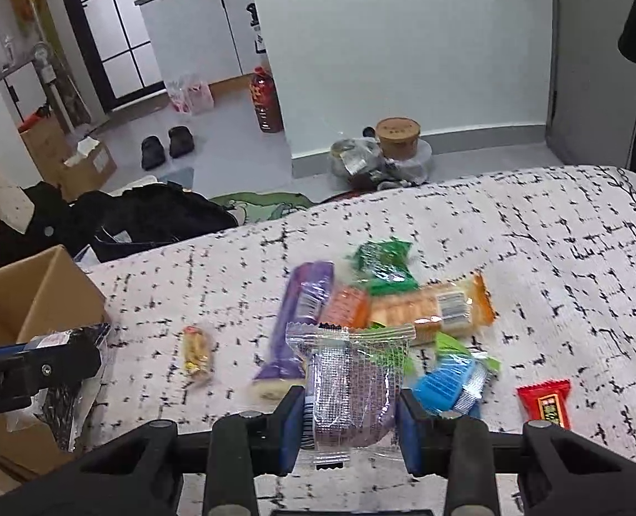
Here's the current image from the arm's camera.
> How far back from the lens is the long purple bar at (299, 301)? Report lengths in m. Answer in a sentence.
The camera sees the long purple bar at (299, 301) at a depth of 0.302 m.
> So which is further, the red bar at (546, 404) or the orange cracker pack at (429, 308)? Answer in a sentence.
Between the red bar at (546, 404) and the orange cracker pack at (429, 308), the one lying at greater depth is the orange cracker pack.
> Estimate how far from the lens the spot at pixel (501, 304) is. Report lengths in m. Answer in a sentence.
The distance between the lens and the spot at pixel (501, 304) is 0.284 m.
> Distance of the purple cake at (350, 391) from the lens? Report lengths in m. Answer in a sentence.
The camera sees the purple cake at (350, 391) at a depth of 0.132 m.
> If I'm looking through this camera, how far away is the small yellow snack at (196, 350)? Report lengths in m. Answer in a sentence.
The small yellow snack at (196, 350) sits 0.317 m from the camera.
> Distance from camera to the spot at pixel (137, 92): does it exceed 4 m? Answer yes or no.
no
